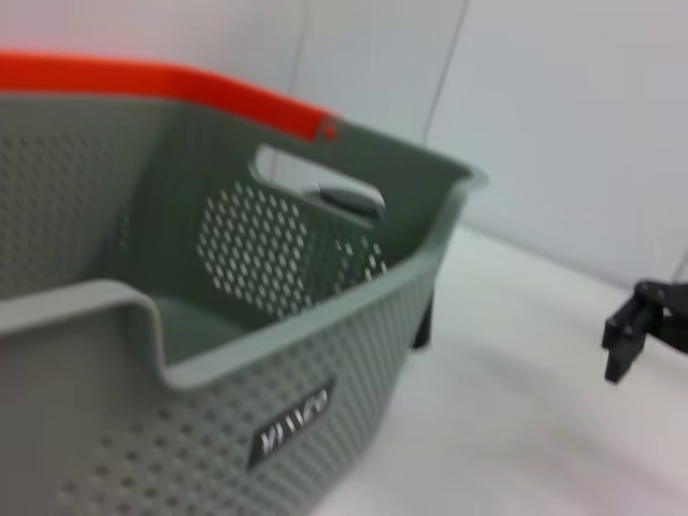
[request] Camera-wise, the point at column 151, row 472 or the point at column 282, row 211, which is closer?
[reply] The point at column 151, row 472
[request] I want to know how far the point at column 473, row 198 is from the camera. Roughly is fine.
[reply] 94 centimeters
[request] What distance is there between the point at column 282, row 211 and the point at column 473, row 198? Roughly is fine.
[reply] 53 centimeters
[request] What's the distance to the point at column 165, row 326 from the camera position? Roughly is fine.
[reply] 50 centimeters
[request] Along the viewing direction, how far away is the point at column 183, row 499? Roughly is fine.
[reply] 22 centimeters
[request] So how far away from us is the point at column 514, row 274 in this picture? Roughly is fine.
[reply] 82 centimeters
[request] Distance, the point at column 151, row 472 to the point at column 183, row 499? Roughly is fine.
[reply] 3 centimeters
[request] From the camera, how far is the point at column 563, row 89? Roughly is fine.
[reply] 85 centimeters
